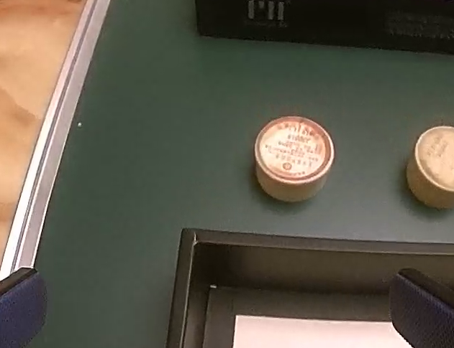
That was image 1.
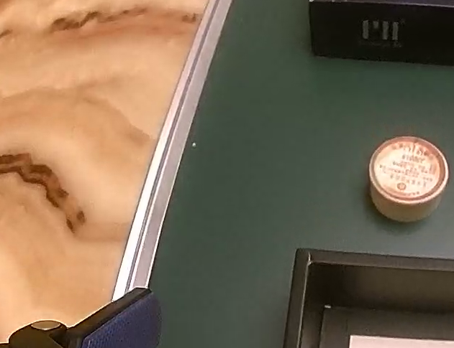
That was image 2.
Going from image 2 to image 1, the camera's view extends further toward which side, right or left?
right

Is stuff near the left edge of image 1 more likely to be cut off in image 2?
no

